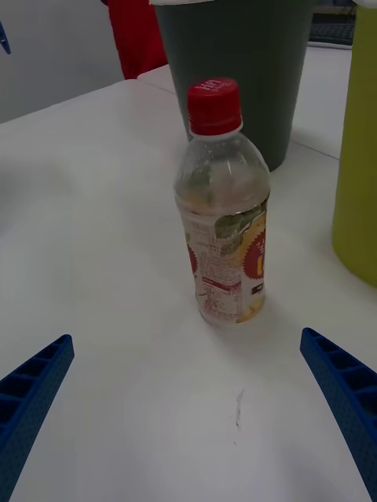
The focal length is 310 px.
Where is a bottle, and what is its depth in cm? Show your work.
Position in the image: (224, 207)
Edge pixels: (175, 199), (266, 204)
Size in pixels = √((266 - 175)² + (204 - 199)²) = 91 px
Real size ≈ 6.3 cm
Depth = focal length × real size / size in pixels = 310 × 6.3 / 91 = 21.5 cm
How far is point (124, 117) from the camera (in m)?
0.72
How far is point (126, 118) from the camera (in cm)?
71.1
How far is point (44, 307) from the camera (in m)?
0.35
